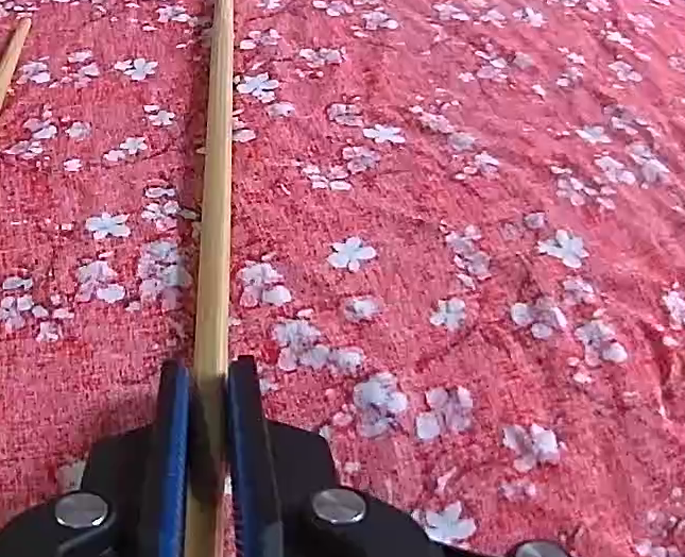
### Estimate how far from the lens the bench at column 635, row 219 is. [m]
Somewhere near 0.171 metres.

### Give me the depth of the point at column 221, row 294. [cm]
Depth: 14.1 centimetres.

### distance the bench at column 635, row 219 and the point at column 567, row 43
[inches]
Estimated: 3.3 inches.

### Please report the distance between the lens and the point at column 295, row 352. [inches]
Looks like 5.5 inches.

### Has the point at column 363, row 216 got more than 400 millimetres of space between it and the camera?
no

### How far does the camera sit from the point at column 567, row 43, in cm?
22.0 centimetres, roughly.

